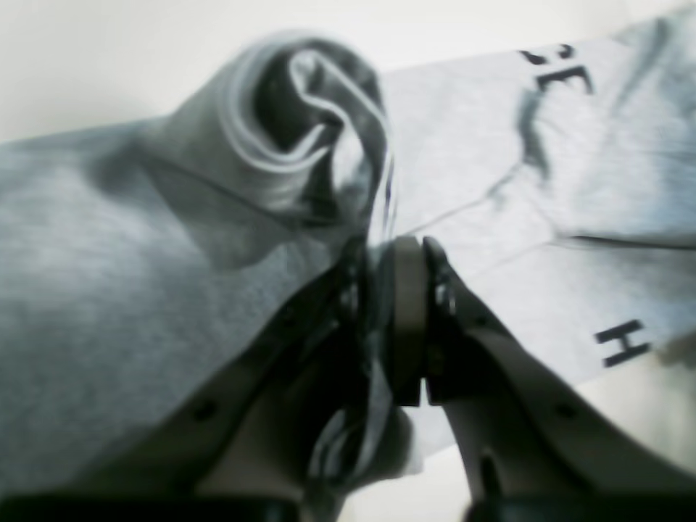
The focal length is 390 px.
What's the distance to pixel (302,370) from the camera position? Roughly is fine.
Looks like 8 cm.
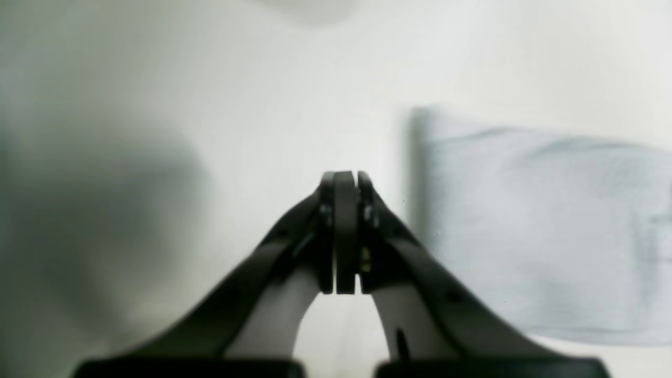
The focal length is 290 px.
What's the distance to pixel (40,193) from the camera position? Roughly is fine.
Looks like 20 cm.
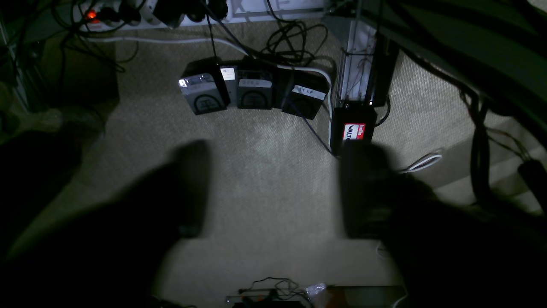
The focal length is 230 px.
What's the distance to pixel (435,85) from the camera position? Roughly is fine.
Looks like 51 cm.
